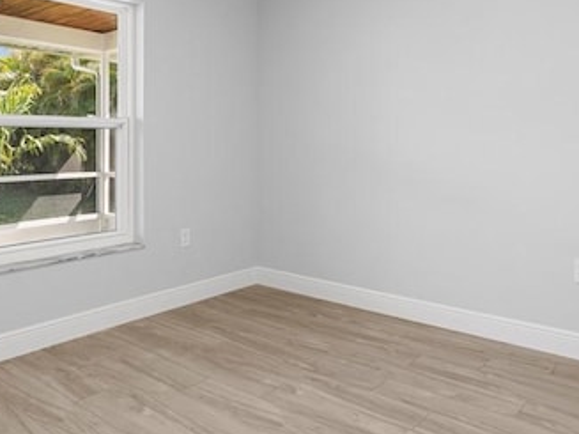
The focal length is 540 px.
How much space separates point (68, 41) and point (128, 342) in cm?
192

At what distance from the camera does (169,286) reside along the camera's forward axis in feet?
12.5

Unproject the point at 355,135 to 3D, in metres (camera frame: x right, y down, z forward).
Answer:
(0.46, -0.59, 3.79)

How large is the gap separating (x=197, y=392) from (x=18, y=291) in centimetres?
121

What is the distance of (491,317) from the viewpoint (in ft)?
10.6

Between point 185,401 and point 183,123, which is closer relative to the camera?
point 185,401

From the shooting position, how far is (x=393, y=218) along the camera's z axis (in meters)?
3.64

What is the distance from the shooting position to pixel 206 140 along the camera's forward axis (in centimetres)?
399

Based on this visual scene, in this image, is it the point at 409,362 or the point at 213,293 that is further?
the point at 213,293

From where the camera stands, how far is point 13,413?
2.39 m

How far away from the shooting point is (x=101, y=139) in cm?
354

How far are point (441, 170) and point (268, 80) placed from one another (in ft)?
5.41

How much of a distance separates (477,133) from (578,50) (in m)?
0.69

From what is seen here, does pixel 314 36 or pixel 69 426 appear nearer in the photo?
pixel 69 426

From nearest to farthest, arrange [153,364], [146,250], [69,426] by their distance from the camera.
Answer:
[69,426], [153,364], [146,250]

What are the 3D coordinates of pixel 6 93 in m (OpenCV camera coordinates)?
(-1.63, -0.72, 3.02)

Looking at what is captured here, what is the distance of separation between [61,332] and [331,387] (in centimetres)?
164

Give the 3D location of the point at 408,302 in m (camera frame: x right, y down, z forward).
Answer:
(0.78, 0.54, 3.60)

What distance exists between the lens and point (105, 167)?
11.7 feet

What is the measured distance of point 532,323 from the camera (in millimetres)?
3100

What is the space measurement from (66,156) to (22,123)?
42cm

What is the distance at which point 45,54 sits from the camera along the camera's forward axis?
10.5ft

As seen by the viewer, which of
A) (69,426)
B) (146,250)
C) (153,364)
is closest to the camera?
(69,426)
